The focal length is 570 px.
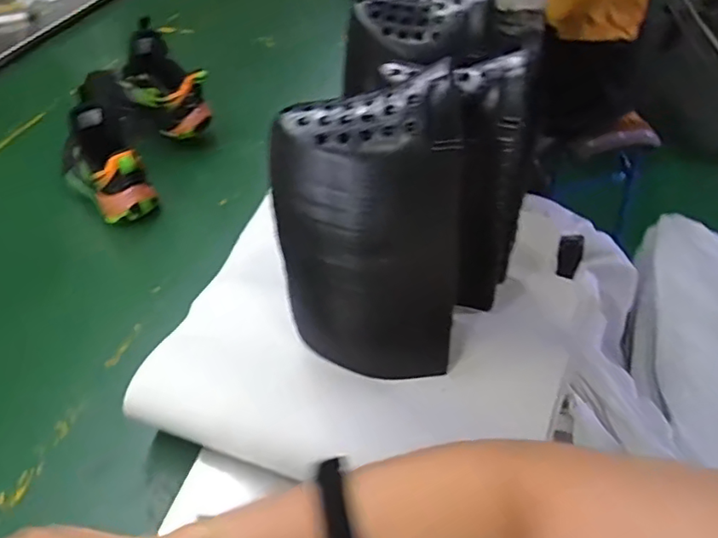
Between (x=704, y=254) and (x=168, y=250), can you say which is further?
(x=704, y=254)

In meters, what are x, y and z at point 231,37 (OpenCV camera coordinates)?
(-0.332, -0.599, 1.454)

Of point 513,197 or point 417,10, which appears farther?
point 417,10

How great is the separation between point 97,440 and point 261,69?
114.6cm

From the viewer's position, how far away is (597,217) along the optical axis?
151.7cm

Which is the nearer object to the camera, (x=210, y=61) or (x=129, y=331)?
(x=129, y=331)

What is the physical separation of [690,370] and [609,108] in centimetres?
63.3

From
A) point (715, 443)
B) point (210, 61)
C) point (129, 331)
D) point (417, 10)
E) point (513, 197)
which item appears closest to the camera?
point (513, 197)

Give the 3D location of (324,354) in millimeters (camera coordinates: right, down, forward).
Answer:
(-34, 82, 541)

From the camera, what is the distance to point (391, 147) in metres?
0.40

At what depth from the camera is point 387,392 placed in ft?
1.74

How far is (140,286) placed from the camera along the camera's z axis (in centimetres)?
71.3

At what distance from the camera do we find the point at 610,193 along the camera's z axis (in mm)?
1457

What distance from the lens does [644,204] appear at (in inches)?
56.92

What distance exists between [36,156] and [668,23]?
2371mm

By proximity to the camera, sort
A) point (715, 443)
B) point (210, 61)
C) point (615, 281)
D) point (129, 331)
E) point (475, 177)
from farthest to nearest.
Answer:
point (210, 61)
point (615, 281)
point (715, 443)
point (129, 331)
point (475, 177)

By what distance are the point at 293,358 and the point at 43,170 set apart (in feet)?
2.52

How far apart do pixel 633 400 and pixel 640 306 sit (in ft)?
0.67

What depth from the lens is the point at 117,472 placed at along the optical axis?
0.54 m

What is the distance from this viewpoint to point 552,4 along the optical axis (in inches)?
46.39

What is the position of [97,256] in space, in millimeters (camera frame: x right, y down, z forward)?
(-359, -17, 764)

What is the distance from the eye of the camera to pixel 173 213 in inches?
31.62

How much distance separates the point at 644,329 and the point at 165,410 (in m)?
0.69
